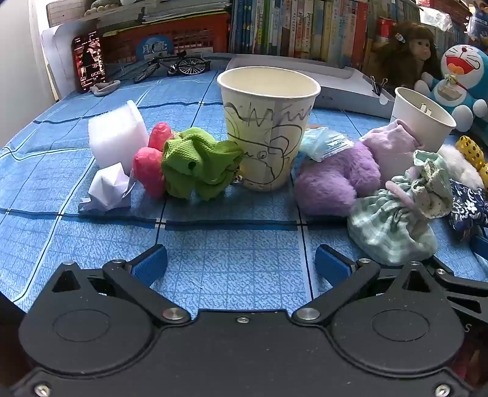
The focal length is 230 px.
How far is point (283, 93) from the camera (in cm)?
18.2
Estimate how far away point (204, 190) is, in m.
0.17
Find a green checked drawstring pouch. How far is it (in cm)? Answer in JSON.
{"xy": [393, 229], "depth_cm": 13.1}
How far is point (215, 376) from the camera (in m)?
0.04
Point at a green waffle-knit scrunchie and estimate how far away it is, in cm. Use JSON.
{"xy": [200, 163], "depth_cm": 14.8}
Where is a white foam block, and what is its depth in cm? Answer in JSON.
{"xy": [117, 134], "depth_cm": 17.7}
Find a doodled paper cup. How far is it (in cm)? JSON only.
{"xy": [267, 128], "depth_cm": 14.8}
